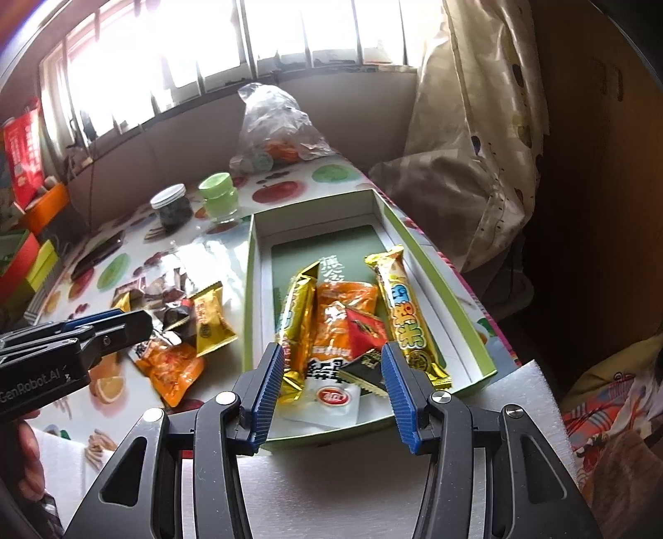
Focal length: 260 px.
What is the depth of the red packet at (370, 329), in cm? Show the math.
Actual size ≈ 2.5 cm
Endpoints: (349, 332), (385, 328)
Size in pixels = √((385 - 349)² + (332 - 328)²) = 36 px
Depth = focal length × actual size / size in pixels = 260 × 2.5 / 36 = 18.1 cm
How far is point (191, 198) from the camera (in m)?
0.475
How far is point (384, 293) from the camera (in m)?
0.194
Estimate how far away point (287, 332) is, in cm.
17.3
